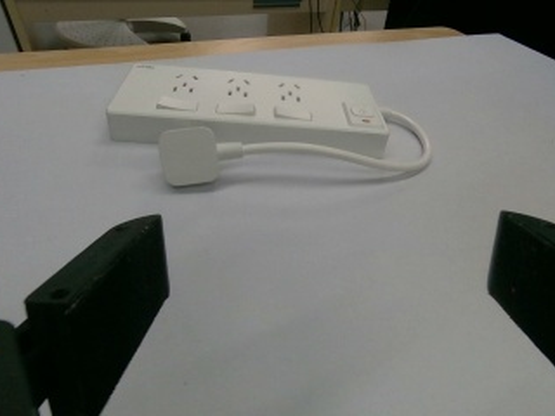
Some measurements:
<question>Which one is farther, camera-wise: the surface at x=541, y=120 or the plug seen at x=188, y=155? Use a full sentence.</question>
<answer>Of the two, the surface at x=541, y=120 and the plug seen at x=188, y=155, the farther is the surface at x=541, y=120.</answer>
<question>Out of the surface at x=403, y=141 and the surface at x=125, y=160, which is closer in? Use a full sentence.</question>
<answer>Between the surface at x=403, y=141 and the surface at x=125, y=160, the one closer to the camera is the surface at x=125, y=160.</answer>
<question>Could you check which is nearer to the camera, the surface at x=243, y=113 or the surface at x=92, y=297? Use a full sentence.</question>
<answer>Of the surface at x=243, y=113 and the surface at x=92, y=297, nearest the camera position is the surface at x=92, y=297.</answer>
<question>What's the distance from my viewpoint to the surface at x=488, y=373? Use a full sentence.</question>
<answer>Along the camera's viewing axis, the surface at x=488, y=373 is 18.1 centimeters out.</answer>
